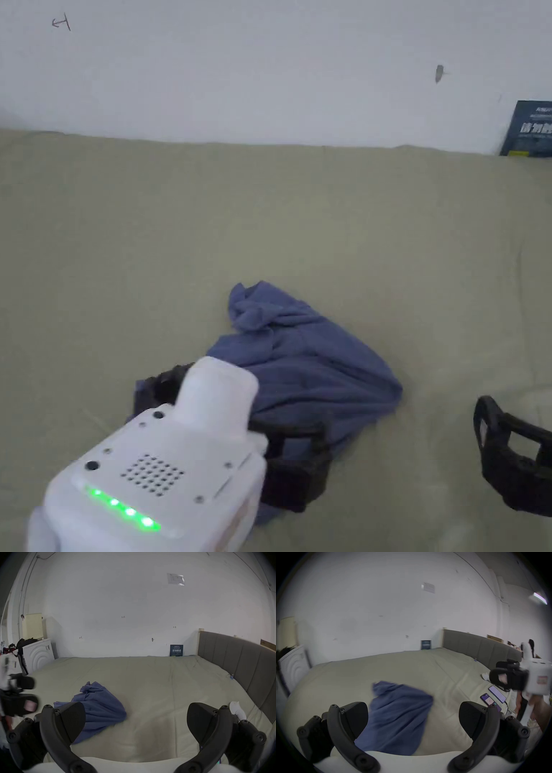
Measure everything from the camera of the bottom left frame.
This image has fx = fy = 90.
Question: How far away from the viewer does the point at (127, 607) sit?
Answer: 94.9 centimeters

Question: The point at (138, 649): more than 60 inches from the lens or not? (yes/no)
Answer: No

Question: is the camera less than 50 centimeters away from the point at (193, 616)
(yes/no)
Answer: No

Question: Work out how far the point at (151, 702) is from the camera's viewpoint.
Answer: 40.5 centimeters

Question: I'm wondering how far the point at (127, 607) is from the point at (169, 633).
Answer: 59.2 centimeters

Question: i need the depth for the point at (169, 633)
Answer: 103.2 centimeters

